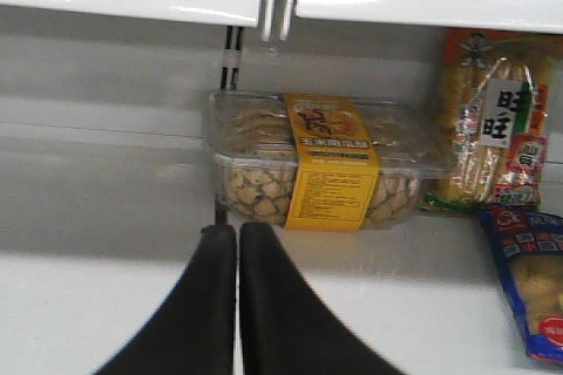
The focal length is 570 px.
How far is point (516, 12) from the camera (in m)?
0.248
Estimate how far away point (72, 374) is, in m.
0.409
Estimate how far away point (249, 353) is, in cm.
8.8
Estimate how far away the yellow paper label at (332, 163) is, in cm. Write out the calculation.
Physical span ≈ 7.5 cm
Endpoints: (298, 163), (379, 163)
Span in the image = 379 - 298 = 81 px
Depth = focal length * physical span / span in the image = 570 * 7.5 / 81 = 52.8 cm
